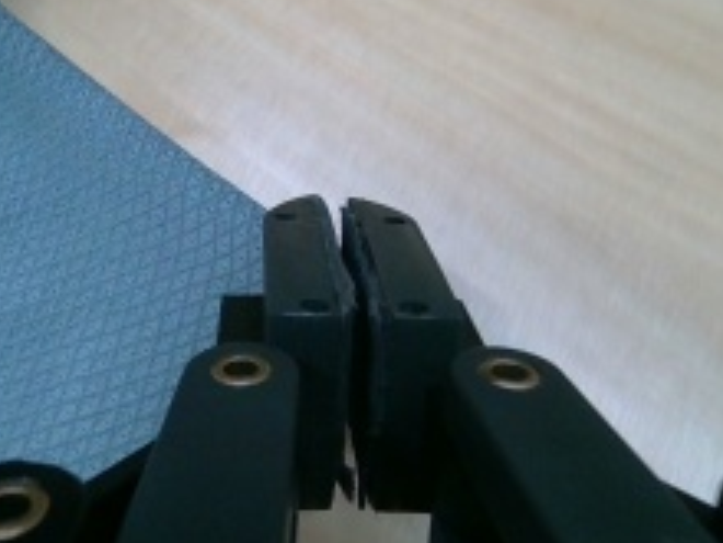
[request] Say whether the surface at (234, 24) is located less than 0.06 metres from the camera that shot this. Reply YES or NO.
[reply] NO
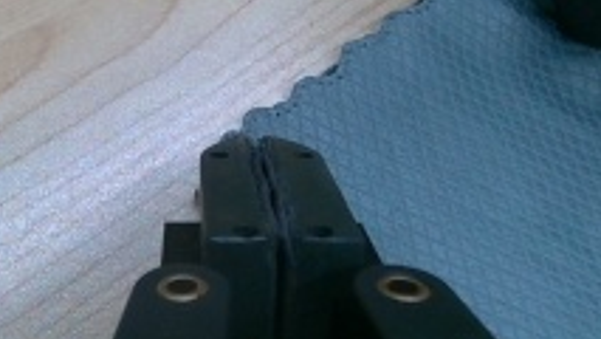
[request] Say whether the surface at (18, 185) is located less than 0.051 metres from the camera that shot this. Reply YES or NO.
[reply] NO
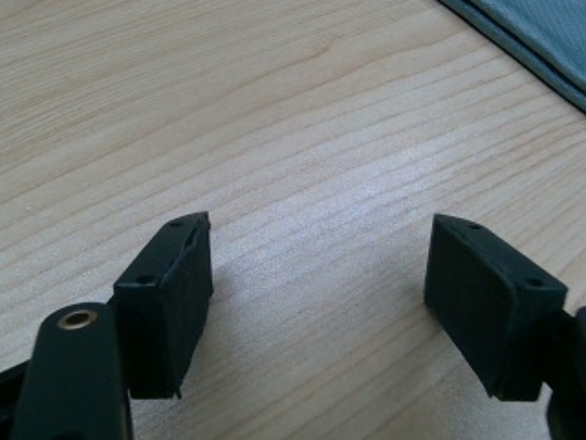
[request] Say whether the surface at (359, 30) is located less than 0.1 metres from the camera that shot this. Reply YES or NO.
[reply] NO
